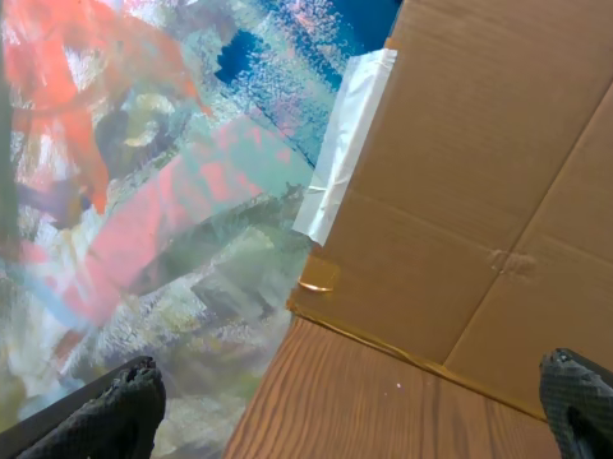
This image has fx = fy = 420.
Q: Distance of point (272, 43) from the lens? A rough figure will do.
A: I'd estimate 18 in.
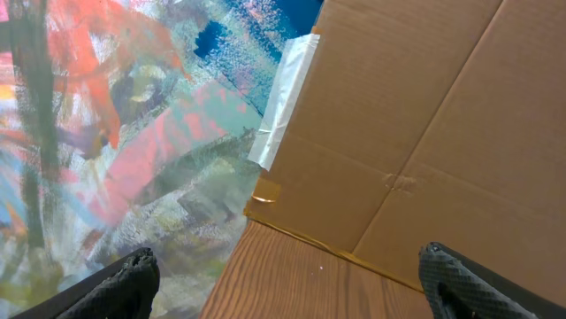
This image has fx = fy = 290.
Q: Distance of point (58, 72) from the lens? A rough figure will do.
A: I'd estimate 19 in.
